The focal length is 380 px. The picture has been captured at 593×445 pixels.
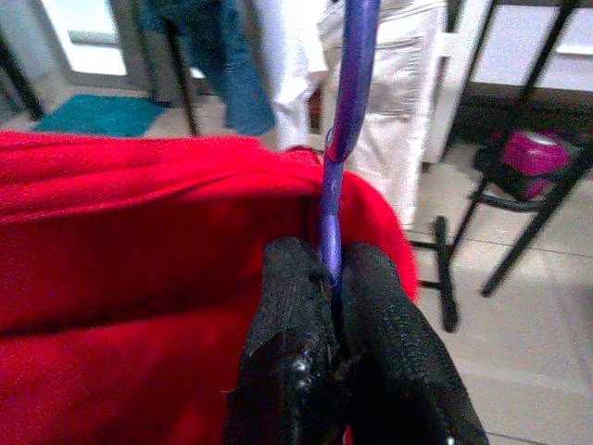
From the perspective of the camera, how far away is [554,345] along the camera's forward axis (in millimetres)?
849

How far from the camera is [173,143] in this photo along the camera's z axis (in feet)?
0.30

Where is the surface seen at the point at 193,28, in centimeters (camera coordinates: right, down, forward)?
(-17.1, -31.8, 61.5)

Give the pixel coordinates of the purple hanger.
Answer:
(345, 111)

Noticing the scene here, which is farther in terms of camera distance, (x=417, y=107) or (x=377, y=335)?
(x=417, y=107)

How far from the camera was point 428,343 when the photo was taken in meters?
0.06

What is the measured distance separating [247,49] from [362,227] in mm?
573

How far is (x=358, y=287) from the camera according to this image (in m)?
0.07

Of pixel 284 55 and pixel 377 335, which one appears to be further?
pixel 284 55

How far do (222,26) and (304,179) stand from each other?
56.2cm

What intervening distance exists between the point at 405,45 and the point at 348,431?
0.60 meters

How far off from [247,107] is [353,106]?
1.921 ft

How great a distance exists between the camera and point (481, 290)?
0.94 metres

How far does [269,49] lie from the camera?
61.0 centimetres

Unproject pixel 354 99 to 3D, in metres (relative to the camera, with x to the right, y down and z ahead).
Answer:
(0.011, -0.023, 0.070)

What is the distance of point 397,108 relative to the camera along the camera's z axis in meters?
0.64

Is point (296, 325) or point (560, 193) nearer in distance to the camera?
point (296, 325)

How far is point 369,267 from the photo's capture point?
7.7cm
